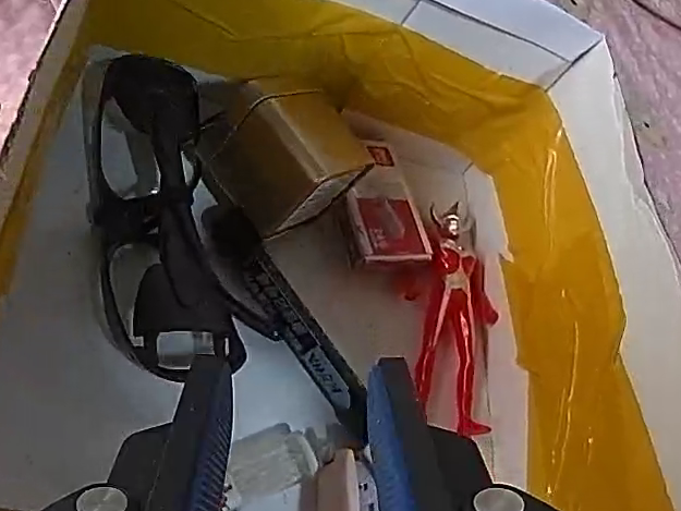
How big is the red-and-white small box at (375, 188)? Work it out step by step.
Physical size ≈ 5.8 cm
Endpoints: (364, 138), (394, 266)
Apparent size = √((394 − 364)² + (266 − 138)²) = 131 px
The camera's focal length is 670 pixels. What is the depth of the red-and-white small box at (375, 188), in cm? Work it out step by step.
Depth = focal length × physical size / apparent size = 670 × 5.8 / 131 = 29.7 cm
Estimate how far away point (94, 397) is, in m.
0.227
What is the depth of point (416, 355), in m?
0.293
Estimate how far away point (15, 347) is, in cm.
22.3
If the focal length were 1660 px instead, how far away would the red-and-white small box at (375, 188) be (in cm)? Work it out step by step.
Depth = focal length × physical size / apparent size = 1660 × 5.8 / 131 = 73.5 cm
